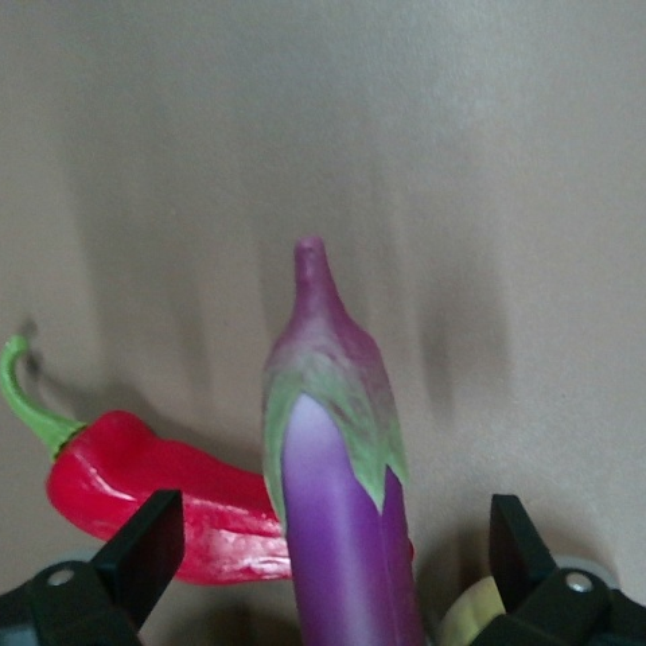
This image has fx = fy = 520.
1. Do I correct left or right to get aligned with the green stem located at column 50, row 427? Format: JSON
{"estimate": "left"}
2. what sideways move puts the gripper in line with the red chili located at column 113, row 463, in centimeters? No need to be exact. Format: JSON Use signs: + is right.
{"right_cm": -8}
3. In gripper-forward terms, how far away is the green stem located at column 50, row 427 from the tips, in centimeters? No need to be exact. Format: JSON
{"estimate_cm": 3}
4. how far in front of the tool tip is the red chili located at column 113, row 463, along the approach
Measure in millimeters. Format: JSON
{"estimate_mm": 13}
